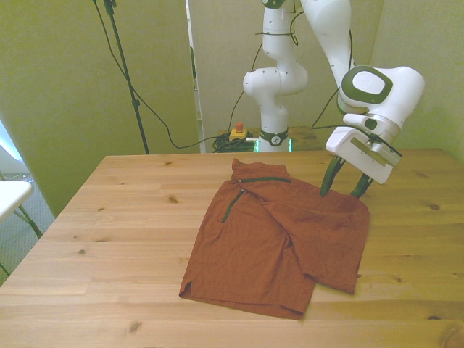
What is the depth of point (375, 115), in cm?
65.0
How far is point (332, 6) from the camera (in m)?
0.68
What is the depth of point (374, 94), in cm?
63.6
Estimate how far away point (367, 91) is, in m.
0.64
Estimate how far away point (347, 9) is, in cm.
69.6
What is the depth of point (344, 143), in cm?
63.8
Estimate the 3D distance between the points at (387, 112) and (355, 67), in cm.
13.1
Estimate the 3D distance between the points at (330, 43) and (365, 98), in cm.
21.4
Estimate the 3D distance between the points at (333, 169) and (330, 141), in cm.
6.7
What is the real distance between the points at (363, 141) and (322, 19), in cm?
32.3
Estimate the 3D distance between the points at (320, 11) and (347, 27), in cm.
9.2
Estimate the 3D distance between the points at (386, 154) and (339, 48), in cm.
31.6
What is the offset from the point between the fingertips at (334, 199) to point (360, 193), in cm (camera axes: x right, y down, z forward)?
6.7, -1.6, 0.5
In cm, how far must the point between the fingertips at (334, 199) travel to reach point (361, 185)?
7.6
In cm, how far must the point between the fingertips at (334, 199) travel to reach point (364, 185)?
8.2
